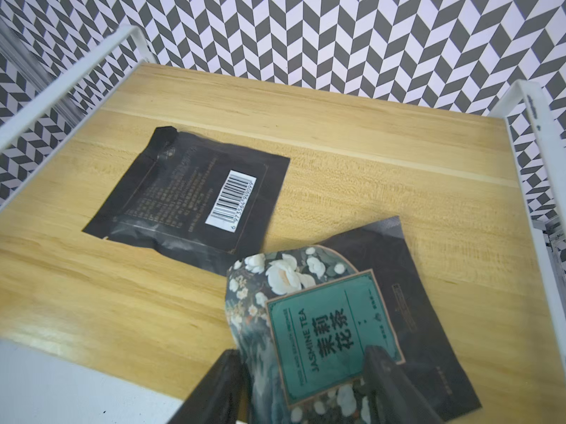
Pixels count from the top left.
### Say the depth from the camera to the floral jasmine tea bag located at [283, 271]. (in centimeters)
8.8

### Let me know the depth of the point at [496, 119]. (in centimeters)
17.0

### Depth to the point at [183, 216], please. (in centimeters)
12.4

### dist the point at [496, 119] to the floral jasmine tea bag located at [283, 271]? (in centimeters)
19.3

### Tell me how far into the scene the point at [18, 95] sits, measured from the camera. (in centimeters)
51.9

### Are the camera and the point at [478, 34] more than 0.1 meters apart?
Yes

